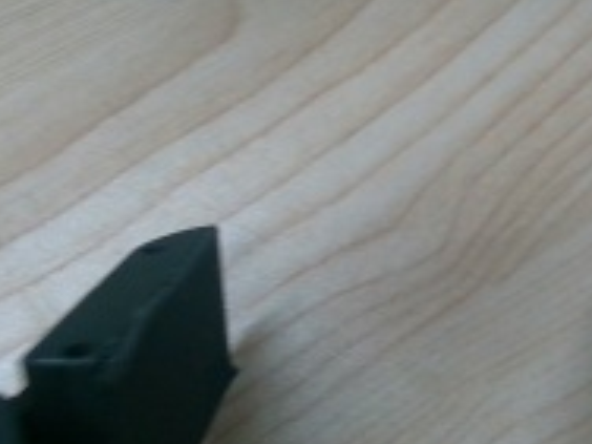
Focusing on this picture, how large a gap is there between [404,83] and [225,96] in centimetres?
3.4

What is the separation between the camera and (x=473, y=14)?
5.36 inches

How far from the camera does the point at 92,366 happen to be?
6.5cm

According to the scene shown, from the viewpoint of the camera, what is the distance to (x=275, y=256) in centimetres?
11.4

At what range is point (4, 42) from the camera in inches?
5.77

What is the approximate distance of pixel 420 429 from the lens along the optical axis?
96 millimetres

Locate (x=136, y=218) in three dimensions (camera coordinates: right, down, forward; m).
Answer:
(-0.026, 0.000, 0.121)

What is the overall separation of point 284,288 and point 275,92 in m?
0.040

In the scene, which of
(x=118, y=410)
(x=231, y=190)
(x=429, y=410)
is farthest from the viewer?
(x=231, y=190)

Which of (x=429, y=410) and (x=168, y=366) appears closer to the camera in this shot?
(x=168, y=366)

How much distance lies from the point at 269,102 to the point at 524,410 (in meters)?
0.072

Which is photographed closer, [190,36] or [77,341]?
[77,341]

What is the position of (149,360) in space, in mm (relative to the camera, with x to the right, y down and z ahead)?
(-14, 14, 71)

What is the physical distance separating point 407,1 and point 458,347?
0.245 feet

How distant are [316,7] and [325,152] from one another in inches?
1.42

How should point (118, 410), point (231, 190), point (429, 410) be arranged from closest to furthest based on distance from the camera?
point (118, 410)
point (429, 410)
point (231, 190)

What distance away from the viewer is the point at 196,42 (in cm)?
14.1

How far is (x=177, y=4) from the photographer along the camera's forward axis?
14.7 centimetres

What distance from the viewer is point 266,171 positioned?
0.123m

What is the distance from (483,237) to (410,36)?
4.7cm

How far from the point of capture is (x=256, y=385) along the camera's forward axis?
104 mm

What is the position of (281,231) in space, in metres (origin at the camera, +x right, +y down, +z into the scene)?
(-0.002, 0.002, 0.116)

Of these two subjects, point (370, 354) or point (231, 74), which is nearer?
point (370, 354)
